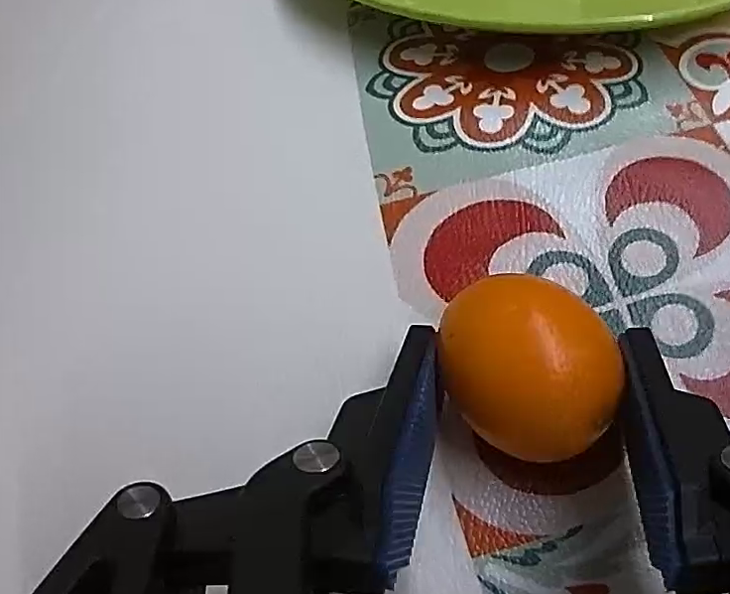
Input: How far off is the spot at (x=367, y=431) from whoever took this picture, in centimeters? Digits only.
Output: 9.4
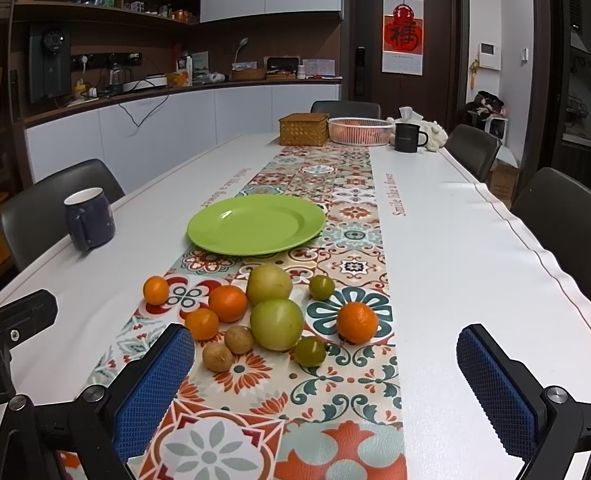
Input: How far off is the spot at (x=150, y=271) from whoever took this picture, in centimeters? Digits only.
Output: 41.6
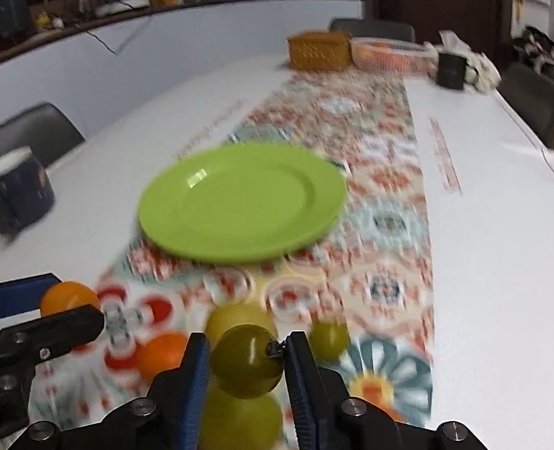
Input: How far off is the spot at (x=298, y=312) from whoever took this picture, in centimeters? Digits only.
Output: 25.3
